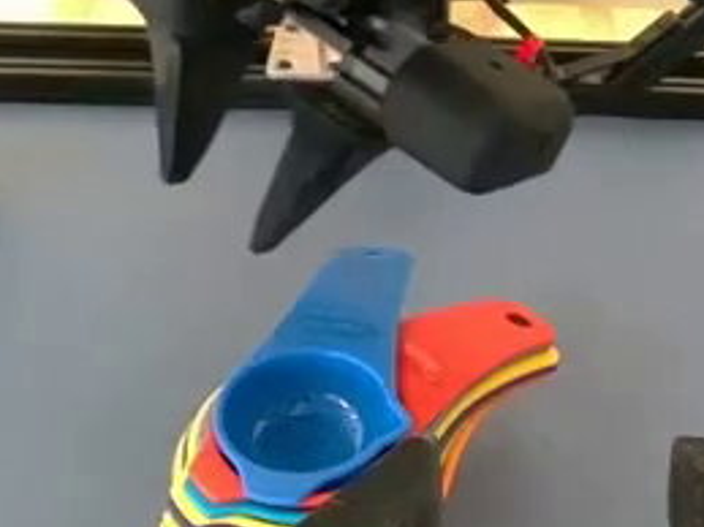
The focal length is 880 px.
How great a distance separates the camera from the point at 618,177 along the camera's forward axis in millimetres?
494

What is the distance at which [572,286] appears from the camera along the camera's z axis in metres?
0.417

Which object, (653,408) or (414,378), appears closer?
(414,378)

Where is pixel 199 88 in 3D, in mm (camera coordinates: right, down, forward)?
(-51, -61, 322)

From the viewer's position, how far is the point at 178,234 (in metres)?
0.455

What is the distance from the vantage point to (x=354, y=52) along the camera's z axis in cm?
26.4

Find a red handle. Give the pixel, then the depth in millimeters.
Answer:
[490, 340], 299 millimeters

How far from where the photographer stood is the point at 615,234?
1.481 feet

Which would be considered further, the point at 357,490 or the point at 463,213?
the point at 463,213

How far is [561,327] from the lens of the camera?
396 mm

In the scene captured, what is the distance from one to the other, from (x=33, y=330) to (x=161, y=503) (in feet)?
0.383

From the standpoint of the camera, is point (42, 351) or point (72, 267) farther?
point (72, 267)

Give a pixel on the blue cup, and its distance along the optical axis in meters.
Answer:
(303, 414), 0.284 meters

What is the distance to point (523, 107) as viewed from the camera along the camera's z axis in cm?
24.3

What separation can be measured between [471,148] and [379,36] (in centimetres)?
4.9

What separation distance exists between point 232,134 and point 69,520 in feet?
0.882

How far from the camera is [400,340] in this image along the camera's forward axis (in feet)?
0.964

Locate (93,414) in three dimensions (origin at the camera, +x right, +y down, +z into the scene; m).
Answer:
(-0.100, 0.060, 0.361)

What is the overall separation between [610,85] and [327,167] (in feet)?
1.019
